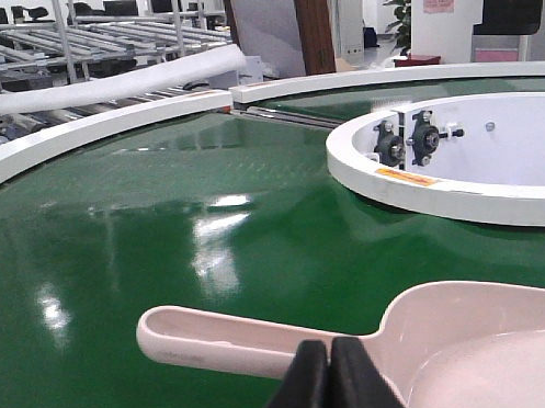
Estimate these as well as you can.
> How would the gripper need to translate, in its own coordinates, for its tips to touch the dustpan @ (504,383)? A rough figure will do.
5in to the right, 6in down and 7in forward to reach the dustpan @ (504,383).
